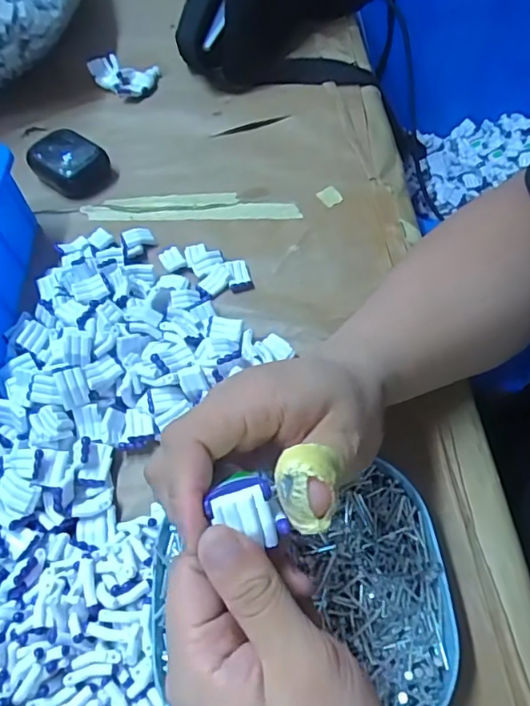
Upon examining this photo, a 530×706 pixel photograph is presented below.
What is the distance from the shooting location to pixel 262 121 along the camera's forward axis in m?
0.524

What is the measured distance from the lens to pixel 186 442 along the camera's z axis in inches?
7.91

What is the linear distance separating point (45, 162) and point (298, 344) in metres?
0.313

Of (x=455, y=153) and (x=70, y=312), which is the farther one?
(x=455, y=153)

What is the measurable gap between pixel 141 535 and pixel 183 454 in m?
0.131

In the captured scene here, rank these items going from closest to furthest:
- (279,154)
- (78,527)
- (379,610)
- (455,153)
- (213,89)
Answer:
(379,610)
(78,527)
(279,154)
(213,89)
(455,153)

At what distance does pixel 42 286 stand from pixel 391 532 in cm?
30.7

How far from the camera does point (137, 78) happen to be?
0.561 m

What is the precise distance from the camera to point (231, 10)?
542 mm

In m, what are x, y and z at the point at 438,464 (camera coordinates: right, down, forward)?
(0.104, 0.067, 0.326)

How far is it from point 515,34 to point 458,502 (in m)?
0.814

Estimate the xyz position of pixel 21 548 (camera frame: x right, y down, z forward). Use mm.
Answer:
(-136, 109, 303)

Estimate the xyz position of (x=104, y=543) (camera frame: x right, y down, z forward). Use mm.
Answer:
(-91, 108, 308)

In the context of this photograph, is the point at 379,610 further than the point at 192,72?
No

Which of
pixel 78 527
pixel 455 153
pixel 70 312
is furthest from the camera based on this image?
pixel 455 153

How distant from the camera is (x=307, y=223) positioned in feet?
1.451

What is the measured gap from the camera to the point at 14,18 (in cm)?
48.5

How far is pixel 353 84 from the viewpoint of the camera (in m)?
0.549

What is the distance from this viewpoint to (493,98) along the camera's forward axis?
882 mm

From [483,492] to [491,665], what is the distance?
90mm

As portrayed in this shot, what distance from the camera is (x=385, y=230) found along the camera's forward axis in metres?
0.439

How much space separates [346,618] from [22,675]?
0.520 feet

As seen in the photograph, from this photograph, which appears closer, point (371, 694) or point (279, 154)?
point (371, 694)
